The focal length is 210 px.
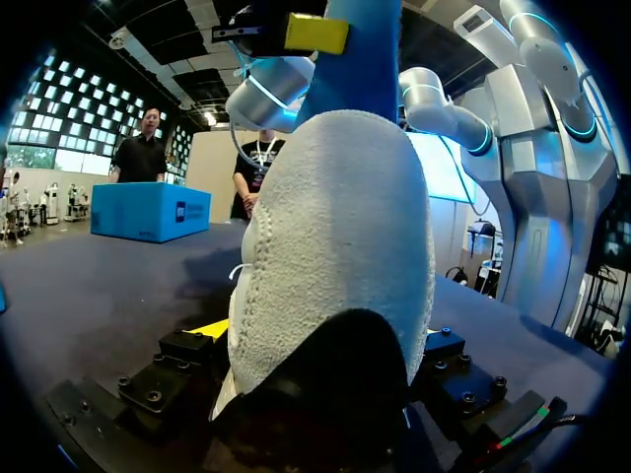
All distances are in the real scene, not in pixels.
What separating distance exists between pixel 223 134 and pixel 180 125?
423.5cm

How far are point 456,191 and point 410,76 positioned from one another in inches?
65.15

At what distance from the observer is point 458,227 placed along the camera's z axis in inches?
93.23

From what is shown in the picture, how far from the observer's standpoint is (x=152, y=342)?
0.101 m

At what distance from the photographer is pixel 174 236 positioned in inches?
17.86

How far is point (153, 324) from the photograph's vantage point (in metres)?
0.121

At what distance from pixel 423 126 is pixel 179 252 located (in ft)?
2.091

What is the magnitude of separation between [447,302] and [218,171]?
2724 millimetres

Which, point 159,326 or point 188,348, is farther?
point 159,326

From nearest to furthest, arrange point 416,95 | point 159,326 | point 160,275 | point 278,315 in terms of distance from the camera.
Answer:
point 278,315
point 159,326
point 160,275
point 416,95

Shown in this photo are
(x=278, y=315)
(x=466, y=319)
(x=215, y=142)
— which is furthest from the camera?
(x=215, y=142)

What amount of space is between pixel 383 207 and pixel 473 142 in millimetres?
658

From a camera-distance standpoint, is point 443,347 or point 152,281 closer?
point 443,347

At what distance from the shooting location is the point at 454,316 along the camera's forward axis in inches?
7.91

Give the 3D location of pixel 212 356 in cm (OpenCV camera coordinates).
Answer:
(-3.8, 4.4, 6.3)

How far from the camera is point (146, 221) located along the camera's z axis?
372 millimetres

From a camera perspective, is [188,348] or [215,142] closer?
[188,348]

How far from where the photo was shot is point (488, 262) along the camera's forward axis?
5.992 feet

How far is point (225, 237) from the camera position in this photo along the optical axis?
1.913ft

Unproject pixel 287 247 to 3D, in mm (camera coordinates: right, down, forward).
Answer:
(-7, 2, 55)

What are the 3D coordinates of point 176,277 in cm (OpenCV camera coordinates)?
(-18.1, 4.8, 23.0)

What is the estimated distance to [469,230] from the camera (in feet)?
7.710

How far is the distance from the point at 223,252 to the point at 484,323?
0.467 meters
